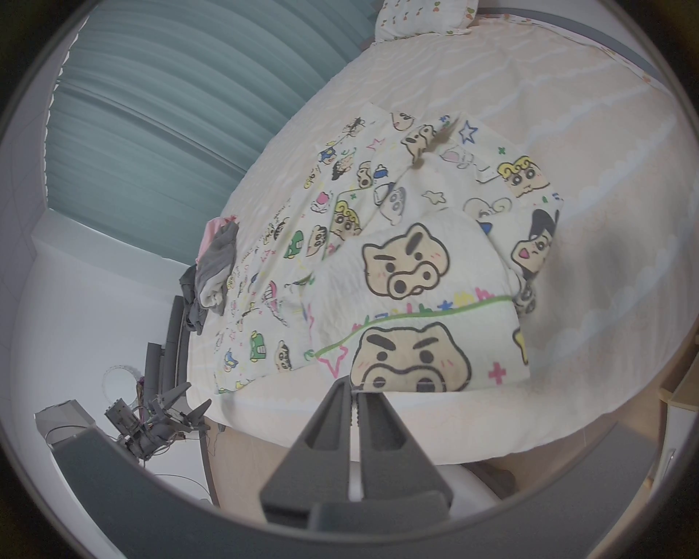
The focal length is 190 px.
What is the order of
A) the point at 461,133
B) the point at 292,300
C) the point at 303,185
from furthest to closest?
the point at 303,185 → the point at 292,300 → the point at 461,133

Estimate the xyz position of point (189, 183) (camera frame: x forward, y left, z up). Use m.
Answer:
(1.256, 1.436, 0.863)

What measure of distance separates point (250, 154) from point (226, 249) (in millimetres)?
1213

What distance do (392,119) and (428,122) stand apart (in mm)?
79

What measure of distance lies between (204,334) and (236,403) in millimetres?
449

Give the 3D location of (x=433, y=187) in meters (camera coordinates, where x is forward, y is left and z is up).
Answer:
(0.165, -0.083, 0.091)

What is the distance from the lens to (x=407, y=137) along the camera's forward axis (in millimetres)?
172

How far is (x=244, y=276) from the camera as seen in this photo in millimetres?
419

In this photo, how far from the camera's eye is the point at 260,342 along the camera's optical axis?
245 millimetres

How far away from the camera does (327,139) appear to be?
0.363 m

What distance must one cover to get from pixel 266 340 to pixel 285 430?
0.127 metres

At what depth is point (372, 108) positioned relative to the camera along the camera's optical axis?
0.800 ft

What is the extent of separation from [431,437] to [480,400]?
0.048m

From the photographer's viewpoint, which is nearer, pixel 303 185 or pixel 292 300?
pixel 292 300

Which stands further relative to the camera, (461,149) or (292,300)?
(292,300)

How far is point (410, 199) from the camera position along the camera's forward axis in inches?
6.59

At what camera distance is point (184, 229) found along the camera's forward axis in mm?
1631

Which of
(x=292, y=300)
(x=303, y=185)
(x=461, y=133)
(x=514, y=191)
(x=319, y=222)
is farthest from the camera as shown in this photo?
(x=303, y=185)

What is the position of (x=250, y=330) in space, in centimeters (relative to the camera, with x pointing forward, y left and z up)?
(26.9, 15.5, -8.0)

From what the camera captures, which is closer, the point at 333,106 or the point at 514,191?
the point at 514,191

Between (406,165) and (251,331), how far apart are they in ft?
1.012

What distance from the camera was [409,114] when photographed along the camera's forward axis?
0.218 m

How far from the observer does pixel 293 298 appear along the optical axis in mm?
234
